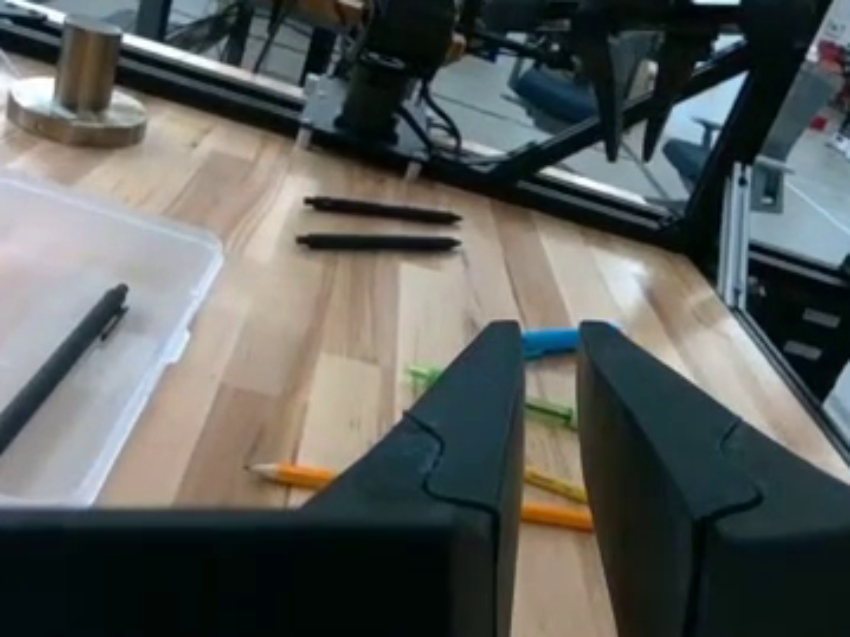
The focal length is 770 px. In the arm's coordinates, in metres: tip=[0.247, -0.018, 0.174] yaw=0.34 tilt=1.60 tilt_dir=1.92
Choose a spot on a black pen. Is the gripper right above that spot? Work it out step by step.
Black pen: at (95, 325)
Spot straight below the gripper: below the image
Offset right in the image: about -0.155 m
Offset up in the image: about 0.233 m
Image right, in the arm's axes = (cos(yaw), sin(yaw)) = (cos(0.34), sin(0.34)) = (0.943, 0.333)
Image up, in the arm's axes = (-sin(yaw), cos(yaw)) = (-0.333, 0.943)
Move = offset right * image right + offset up * image up = -0.155 * (0.943, 0.333) + 0.233 * (-0.333, 0.943) = (-0.224, 0.168) m
Goal = tip + move = (0.247, -0.018) + (-0.224, 0.168) = (0.023, 0.150) m
Distance to move = sqrt((-0.224)^2 + 0.168^2) = 0.280 m
Lined up (within 0.02 m)? 0.280 >= 0.02, so no
